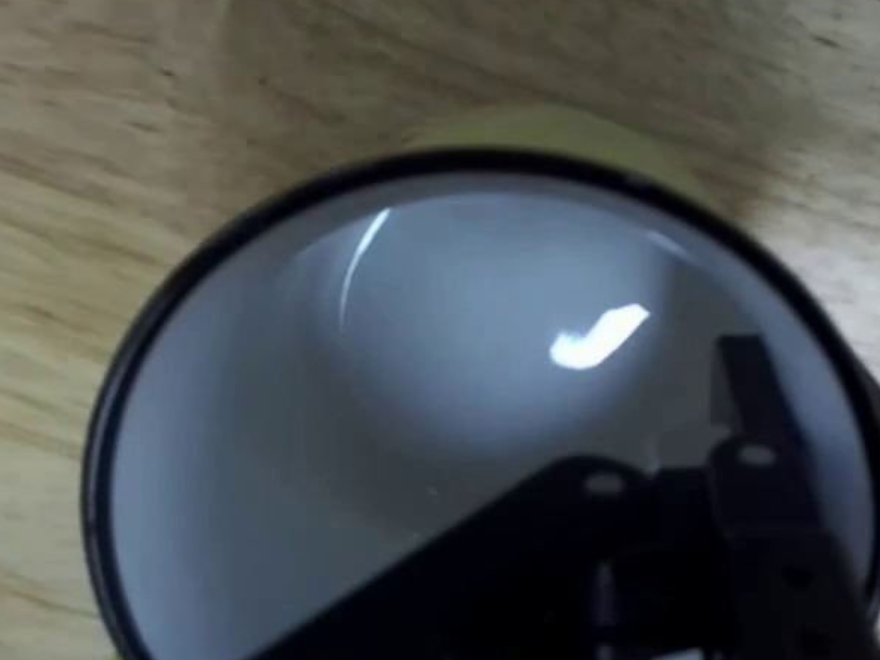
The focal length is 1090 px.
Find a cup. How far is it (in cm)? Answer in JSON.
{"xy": [449, 320], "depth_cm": 20.6}
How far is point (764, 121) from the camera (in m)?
0.209
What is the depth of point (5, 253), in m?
0.212
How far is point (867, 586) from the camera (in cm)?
13.3
